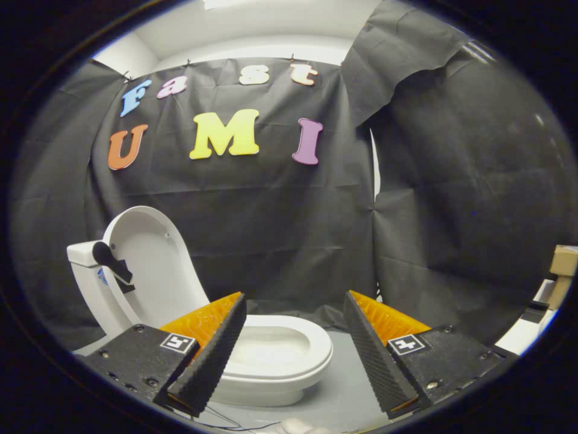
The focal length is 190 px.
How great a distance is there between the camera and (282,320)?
0.483 meters

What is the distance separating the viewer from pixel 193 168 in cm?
97.6

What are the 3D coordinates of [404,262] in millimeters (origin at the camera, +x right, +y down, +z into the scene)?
(474, 215, 678)

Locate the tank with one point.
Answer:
(83, 255)

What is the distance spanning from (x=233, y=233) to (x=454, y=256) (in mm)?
1032

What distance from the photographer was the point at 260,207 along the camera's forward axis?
1.046 meters

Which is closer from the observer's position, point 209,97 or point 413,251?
point 413,251

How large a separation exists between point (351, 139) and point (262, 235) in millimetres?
805

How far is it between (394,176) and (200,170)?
3.281 ft

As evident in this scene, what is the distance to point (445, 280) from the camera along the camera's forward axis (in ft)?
1.550

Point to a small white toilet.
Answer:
(277, 355)

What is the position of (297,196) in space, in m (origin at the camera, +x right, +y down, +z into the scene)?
(0.048, -0.132, 1.068)

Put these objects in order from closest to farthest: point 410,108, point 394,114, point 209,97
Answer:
1. point 410,108
2. point 394,114
3. point 209,97

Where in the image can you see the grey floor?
(343, 391)

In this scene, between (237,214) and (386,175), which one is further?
(237,214)

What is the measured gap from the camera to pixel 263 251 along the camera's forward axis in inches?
41.91

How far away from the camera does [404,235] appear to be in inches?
27.64

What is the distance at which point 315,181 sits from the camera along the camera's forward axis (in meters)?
1.075

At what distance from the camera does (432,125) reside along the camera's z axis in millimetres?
450

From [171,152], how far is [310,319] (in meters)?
1.468
